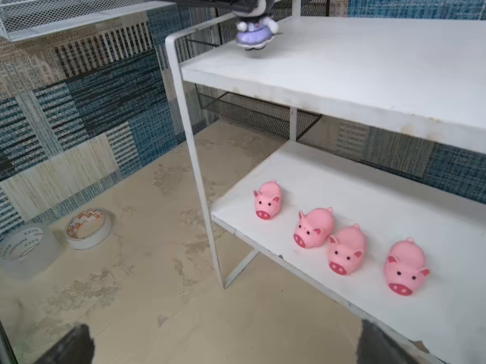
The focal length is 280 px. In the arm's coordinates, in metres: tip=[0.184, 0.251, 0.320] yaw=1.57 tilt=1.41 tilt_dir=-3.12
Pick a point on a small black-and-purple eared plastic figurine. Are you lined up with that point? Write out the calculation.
Small black-and-purple eared plastic figurine: at (255, 32)
Spot straight below the gripper: below the image
Error right in the image ≈ 0.033 m
Error up in the image ≈ 0.200 m
Image right, in the arm's axes = (cos(yaw), sin(yaw)) = (cos(1.57), sin(1.57)) = (0.001, 1.000)
Image up, in the arm's axes = (-sin(yaw), cos(yaw)) = (-1.000, 0.001)
Move = error right × image right + error up × image up = 0.033 × (0.001, 1.000) + 0.200 × (-1.000, 0.001) = (-0.200, 0.033) m
Target = tip + move = (0.184, 0.251) + (-0.200, 0.033) = (-0.016, 0.284) m
Length of the move = √((-0.200)² + 0.033²) = 0.203 m
Lined up (within 0.02 m)? 0.203 ≥ 0.02, so no
